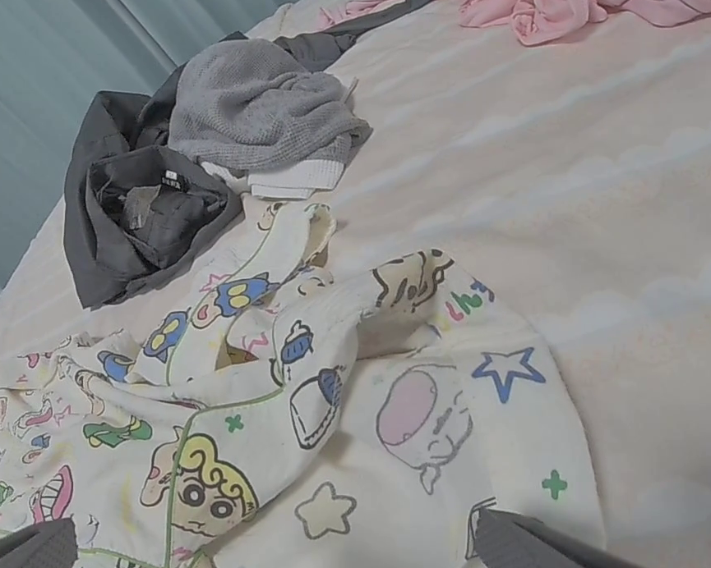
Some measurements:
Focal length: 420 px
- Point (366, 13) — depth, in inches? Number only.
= 22.2
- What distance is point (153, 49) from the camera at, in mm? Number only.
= 1251
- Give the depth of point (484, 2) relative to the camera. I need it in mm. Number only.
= 366
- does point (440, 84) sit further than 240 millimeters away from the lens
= Yes.
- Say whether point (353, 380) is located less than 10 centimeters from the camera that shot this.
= No.
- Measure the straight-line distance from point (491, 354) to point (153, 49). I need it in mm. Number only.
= 1551
